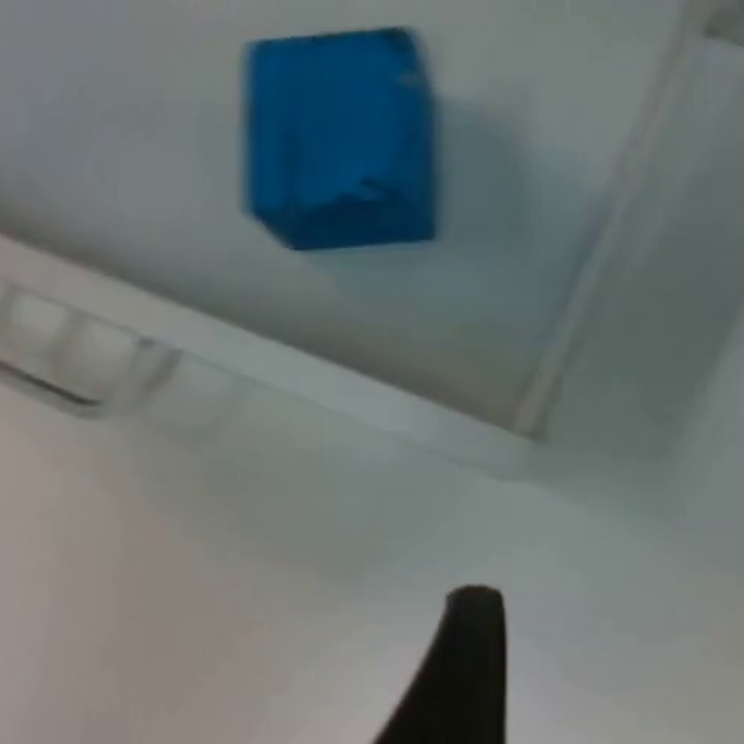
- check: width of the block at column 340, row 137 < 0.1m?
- Yep.
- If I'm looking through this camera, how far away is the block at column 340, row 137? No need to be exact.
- 27cm.
